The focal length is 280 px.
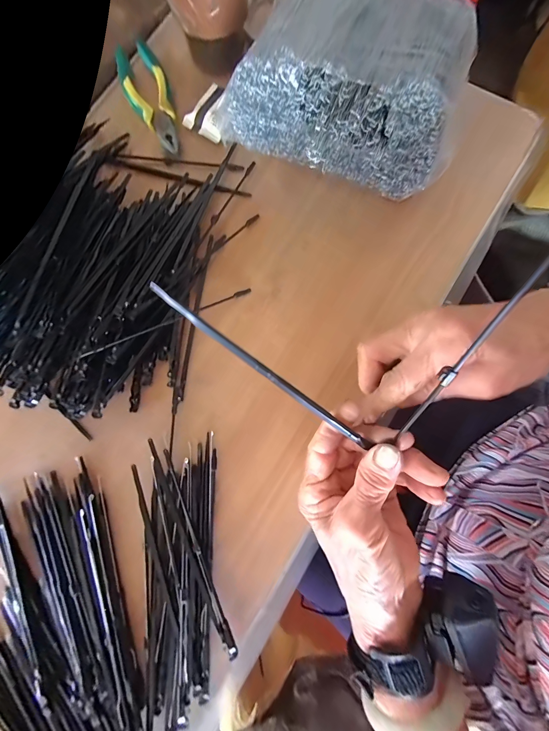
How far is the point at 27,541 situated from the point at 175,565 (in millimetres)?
145

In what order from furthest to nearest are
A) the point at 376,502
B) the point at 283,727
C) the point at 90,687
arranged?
the point at 283,727 → the point at 90,687 → the point at 376,502

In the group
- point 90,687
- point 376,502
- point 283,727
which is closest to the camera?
point 376,502

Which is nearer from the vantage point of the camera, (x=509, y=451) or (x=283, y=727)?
(x=509, y=451)

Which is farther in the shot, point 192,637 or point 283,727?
point 283,727

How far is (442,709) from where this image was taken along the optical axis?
182mm

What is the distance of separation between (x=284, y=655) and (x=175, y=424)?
1.487 feet

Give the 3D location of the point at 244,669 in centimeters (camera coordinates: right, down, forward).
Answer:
(-4.8, 48.5, 45.3)

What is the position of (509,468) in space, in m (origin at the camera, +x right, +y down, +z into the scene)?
(0.233, 0.102, 0.281)

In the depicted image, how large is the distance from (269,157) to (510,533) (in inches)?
17.33

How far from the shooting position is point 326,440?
200 millimetres

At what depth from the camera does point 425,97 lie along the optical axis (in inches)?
9.27

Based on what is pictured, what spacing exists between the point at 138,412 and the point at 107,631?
18.1cm

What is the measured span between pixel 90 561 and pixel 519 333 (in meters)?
0.368

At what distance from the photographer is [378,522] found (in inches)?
7.00

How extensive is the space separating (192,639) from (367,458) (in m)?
0.218

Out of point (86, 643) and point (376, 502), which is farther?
point (86, 643)

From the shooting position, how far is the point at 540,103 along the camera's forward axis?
92.8 centimetres

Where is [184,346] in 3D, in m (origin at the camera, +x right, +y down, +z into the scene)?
(-0.092, -0.019, 0.291)

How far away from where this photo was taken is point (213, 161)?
32.6 cm

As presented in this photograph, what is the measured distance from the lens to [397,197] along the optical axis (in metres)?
0.307

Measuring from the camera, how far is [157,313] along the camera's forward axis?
0.277m

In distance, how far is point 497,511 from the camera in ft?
0.846
